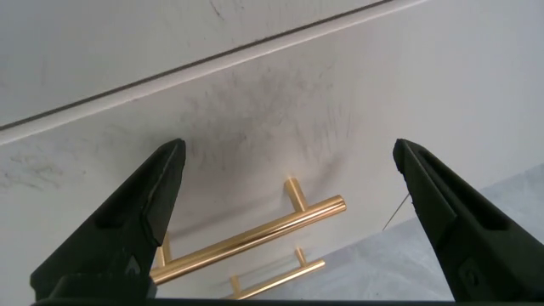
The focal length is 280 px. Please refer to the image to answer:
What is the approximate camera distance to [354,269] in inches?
23.69

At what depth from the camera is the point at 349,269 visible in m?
0.603

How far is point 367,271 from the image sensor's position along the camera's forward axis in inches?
23.46

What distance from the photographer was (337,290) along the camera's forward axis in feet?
1.919

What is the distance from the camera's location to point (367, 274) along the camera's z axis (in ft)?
1.945

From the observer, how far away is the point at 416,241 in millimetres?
613

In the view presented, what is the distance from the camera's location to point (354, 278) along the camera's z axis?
592mm

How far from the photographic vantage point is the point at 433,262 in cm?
58.9

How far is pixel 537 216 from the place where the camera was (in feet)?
1.989
